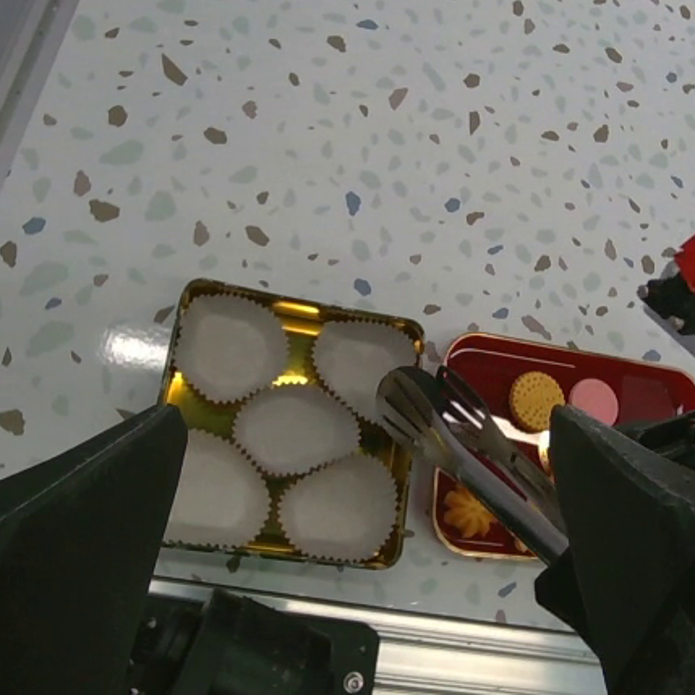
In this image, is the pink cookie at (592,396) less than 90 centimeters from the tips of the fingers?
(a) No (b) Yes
(b)
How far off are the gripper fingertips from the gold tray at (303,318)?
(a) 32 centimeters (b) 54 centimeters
(a)
